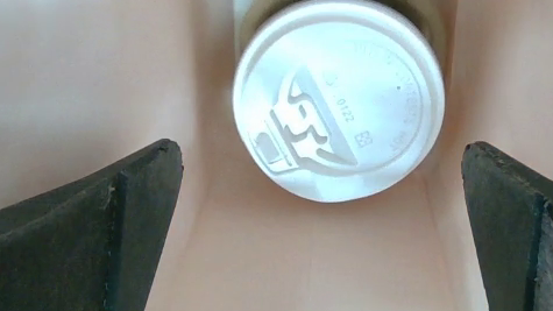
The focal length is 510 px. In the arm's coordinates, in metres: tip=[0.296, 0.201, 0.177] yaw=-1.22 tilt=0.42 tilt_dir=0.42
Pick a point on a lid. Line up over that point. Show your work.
Lid: pixel (339, 83)
Spot straight below the gripper: (328, 74)
Gap right in the picture ≈ 0.005 m
Gap up in the picture ≈ -0.004 m
Picture right, in the arm's axes = (cos(yaw), sin(yaw)) = (cos(-1.22), sin(-1.22)) = (0.344, -0.939)
Picture up, in the arm's axes = (-sin(yaw), cos(yaw)) = (0.939, 0.344)
Move = gap right · picture right + gap up · picture up = 0.005 · (0.344, -0.939) + (-0.004) · (0.939, 0.344) = (-0.002, -0.006) m
Target = tip + move = (0.296, 0.201) + (-0.002, -0.006) = (0.294, 0.195) m
Length of the move = √((-0.002)² + (-0.006)²) = 0.006 m
Already lined up (within 0.02 m)? 0.006 < 0.02, so yes
